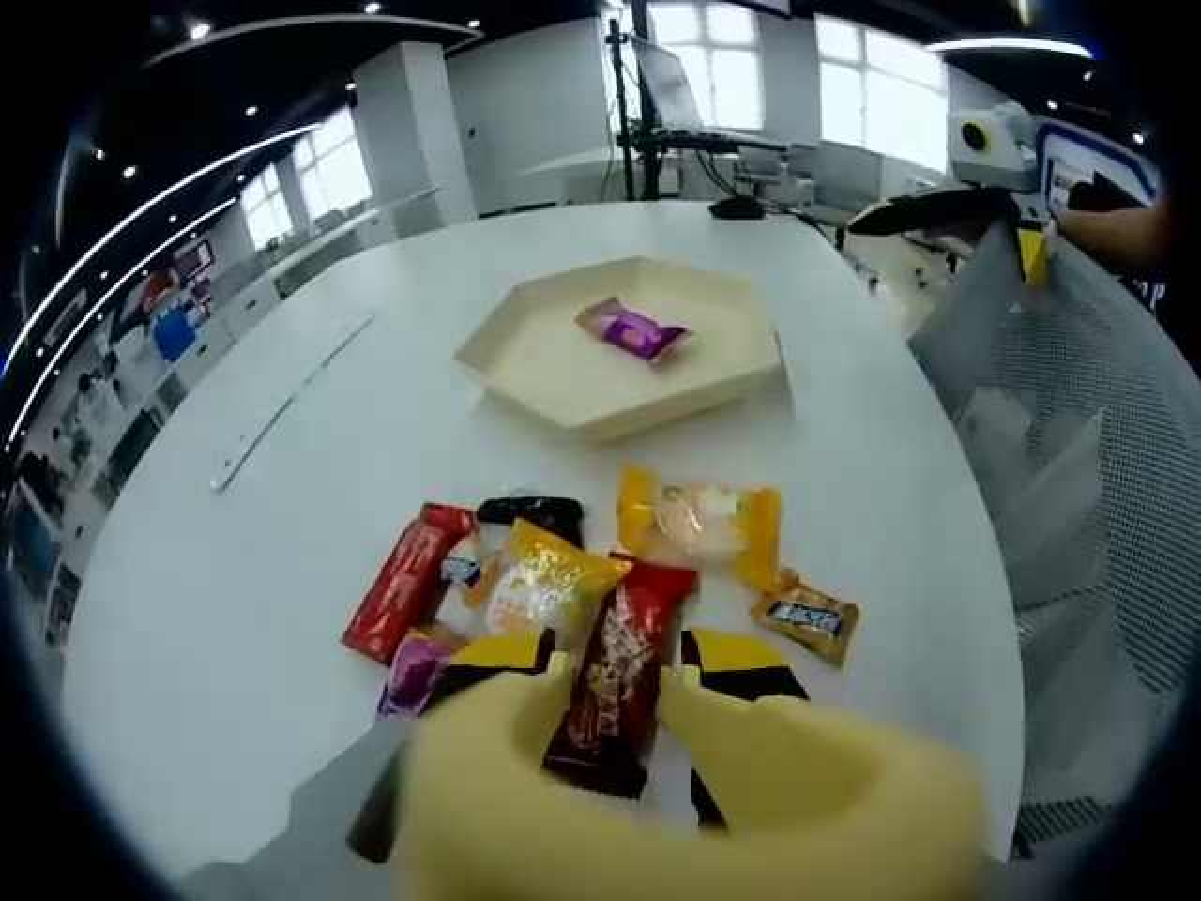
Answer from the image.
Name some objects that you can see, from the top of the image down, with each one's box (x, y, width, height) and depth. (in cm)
computer monitor: [813, 141, 69, 71]; 175.9 cm
black computer mouse: [709, 195, 57, 25]; 50.8 cm
beige octagonal tray: [456, 257, 327, 186]; 27.4 cm
purple candy: [576, 297, 115, 67]; 24.7 cm
yellow snack packet: [617, 466, 164, 125]; 15.5 cm
black candy packet: [475, 496, 109, 54]; 17.1 cm
red candy bar: [342, 505, 131, 159]; 14.6 cm
yellow snack packet: [486, 518, 146, 130]; 13.4 cm
dark red snack packet: [544, 554, 154, 244]; 10.1 cm
yellow snack packet: [751, 569, 108, 97]; 12.3 cm
purple candy: [377, 631, 77, 88]; 11.4 cm

